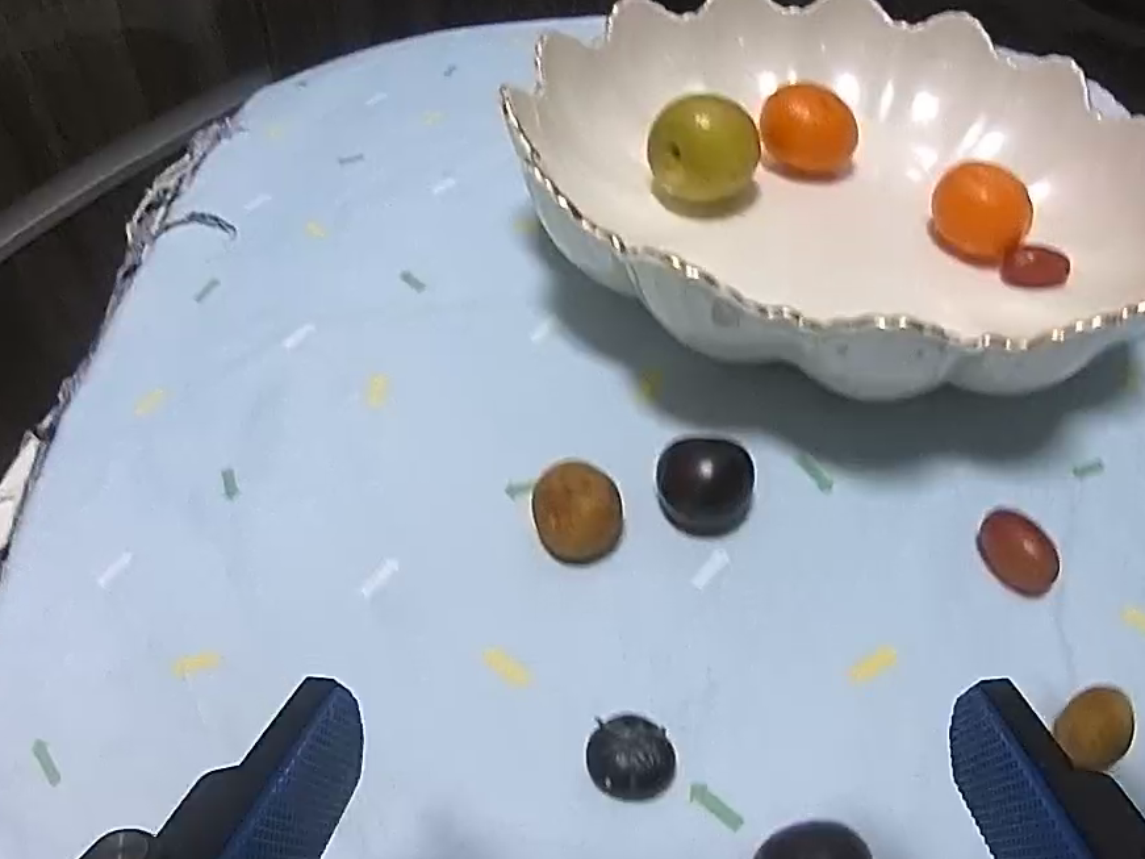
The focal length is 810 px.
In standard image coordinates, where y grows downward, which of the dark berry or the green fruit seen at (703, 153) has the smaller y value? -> the green fruit
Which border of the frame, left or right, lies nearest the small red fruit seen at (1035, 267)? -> right
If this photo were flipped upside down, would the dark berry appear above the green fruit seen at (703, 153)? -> yes
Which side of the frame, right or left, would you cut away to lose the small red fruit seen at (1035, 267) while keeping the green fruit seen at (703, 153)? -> right
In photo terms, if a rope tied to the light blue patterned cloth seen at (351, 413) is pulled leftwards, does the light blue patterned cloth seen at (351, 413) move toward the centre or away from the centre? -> away from the centre
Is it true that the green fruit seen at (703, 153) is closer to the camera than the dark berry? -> no
